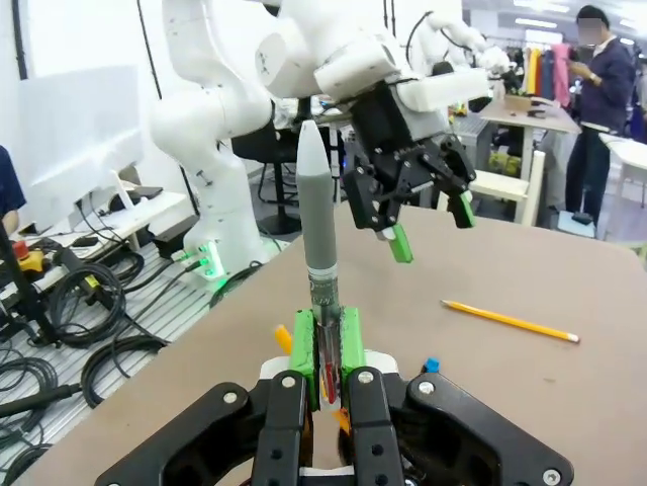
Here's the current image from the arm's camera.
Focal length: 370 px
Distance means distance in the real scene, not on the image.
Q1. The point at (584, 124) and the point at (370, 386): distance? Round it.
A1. 102 in

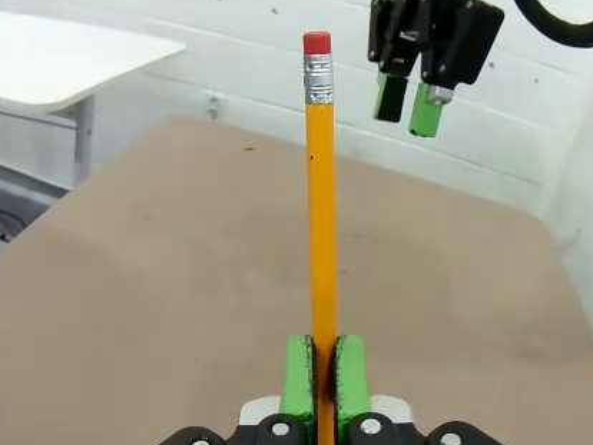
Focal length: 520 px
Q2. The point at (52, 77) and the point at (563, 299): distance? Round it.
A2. 33 in

